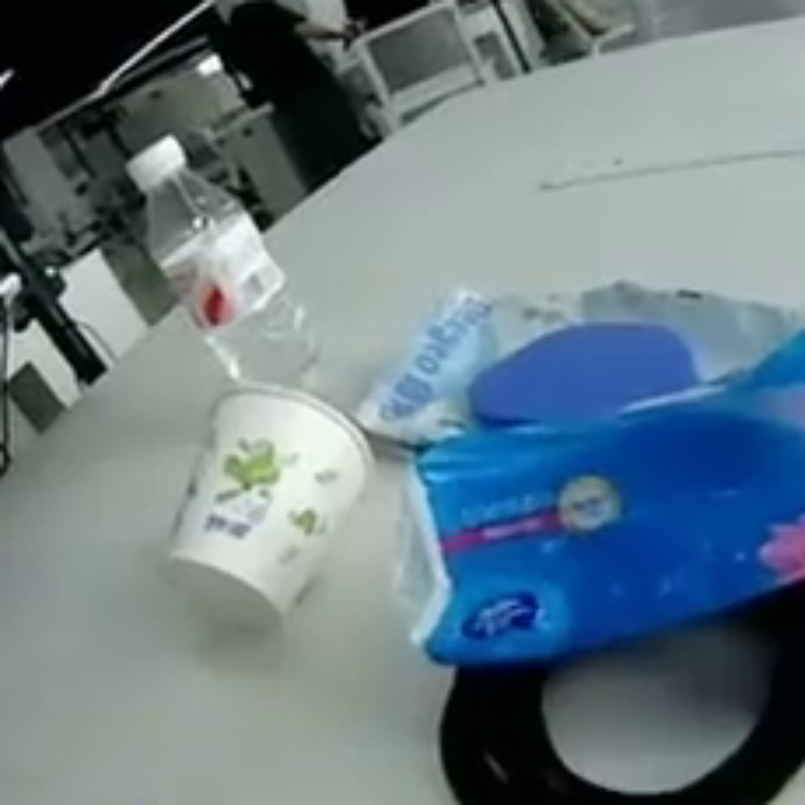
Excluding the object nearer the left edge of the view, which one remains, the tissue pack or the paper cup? The tissue pack.
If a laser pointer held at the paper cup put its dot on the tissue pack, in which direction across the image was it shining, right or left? Right.
